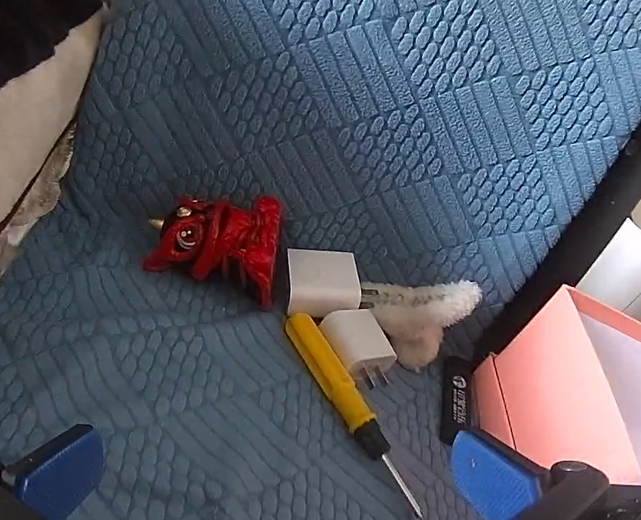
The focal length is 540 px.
**Question:** Is the spot at pixel [473, 63] more remote from the camera than the spot at pixel [528, 278]? Yes or no?
**Answer:** no

**Question:** Is it the spot at pixel [144, 24] or the spot at pixel [357, 215] that's closer to the camera?
**Answer:** the spot at pixel [144, 24]

**Question:** How far does the camera sit from the spot at pixel [240, 308]?
**Answer:** around 0.389 m

**Question:** Measure the straight-line distance from the spot at pixel [357, 215] to the spot at pixel [473, 63].
**Answer:** around 0.144 m

